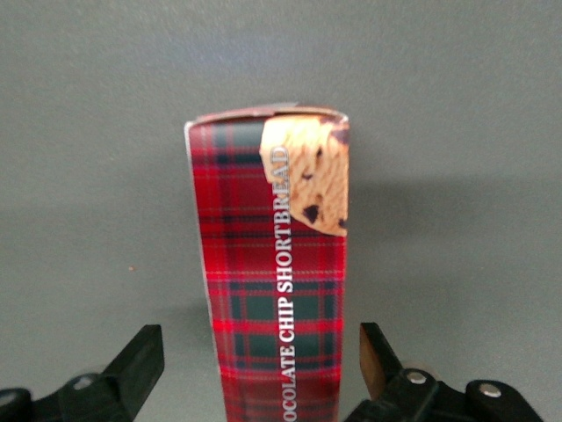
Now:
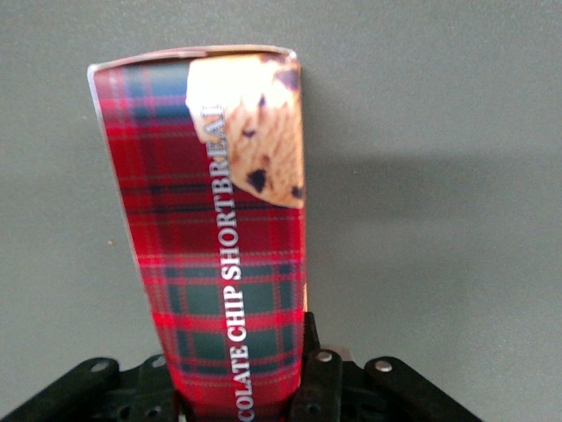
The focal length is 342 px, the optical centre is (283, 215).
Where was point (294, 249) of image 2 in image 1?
moved
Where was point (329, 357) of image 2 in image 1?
on the gripper
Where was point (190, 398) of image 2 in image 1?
on the gripper
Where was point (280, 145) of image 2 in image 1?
moved
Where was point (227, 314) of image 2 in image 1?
moved
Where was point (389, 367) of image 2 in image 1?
on the gripper
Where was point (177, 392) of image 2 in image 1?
on the gripper
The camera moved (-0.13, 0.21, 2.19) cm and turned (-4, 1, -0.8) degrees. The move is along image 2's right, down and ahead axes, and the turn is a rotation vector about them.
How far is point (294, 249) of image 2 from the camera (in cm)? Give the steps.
In image 1: it moved, so can't triangulate
Depth ≈ 7.9 cm
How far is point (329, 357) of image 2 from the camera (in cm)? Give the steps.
In image 1: it moves with the camera, so can't triangulate
Depth ≈ 11.4 cm
